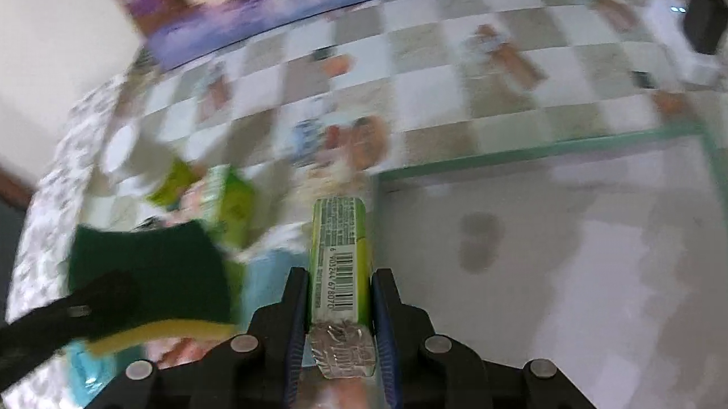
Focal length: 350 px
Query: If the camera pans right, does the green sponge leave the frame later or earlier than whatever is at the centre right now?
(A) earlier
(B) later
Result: (A) earlier
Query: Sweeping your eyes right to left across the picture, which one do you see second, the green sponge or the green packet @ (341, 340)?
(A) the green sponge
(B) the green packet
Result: (A) the green sponge
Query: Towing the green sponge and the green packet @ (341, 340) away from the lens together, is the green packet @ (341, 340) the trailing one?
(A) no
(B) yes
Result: (B) yes
